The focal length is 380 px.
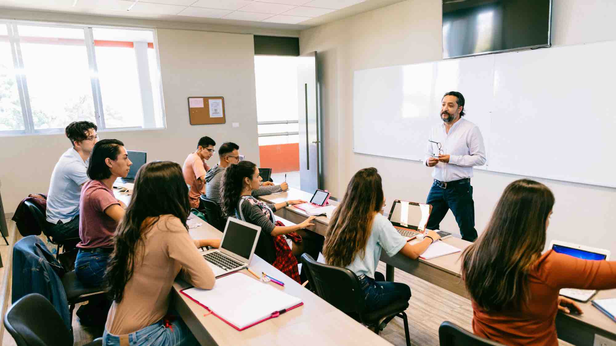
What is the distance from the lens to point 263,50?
6.52 meters

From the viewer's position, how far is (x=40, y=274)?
1.80 metres

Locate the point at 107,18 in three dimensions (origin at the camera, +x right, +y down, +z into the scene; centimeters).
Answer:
(-280, -216, 528)

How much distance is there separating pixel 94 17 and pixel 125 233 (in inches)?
195

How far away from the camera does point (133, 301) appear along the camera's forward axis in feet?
4.84

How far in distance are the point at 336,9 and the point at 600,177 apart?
3554 mm

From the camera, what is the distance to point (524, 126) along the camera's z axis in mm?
3586

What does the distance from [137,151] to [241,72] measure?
2.47 meters

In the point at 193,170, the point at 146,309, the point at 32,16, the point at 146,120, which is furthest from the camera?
the point at 146,120

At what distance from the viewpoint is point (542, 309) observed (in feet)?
4.15

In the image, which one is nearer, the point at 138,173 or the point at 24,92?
the point at 138,173

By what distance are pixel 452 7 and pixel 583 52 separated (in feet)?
4.63

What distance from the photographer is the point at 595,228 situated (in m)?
3.20

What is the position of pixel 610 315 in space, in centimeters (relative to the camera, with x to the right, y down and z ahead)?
(109, 51, 136)

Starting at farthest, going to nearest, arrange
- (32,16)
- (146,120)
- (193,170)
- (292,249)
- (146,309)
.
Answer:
(146,120)
(32,16)
(193,170)
(292,249)
(146,309)

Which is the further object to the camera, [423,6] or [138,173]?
[423,6]

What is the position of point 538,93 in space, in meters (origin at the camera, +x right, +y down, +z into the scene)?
(2.11, -0.73, 3.45)

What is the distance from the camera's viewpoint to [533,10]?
11.0 ft

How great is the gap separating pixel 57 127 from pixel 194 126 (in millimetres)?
1855

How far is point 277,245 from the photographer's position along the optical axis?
8.24 ft

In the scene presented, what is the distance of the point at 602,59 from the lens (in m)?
3.01

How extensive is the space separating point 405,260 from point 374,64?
3792mm

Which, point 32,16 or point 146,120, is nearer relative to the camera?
point 32,16
